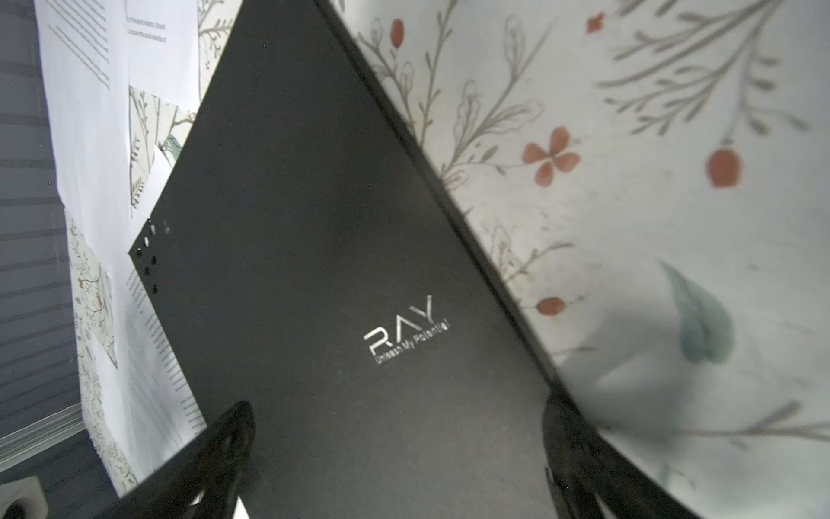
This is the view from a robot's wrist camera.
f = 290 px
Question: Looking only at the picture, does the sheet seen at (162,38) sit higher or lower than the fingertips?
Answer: Higher.

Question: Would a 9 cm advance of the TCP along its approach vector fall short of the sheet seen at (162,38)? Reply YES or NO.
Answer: YES.

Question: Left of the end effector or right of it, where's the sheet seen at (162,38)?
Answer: Left.

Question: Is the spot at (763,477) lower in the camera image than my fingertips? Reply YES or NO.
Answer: YES.

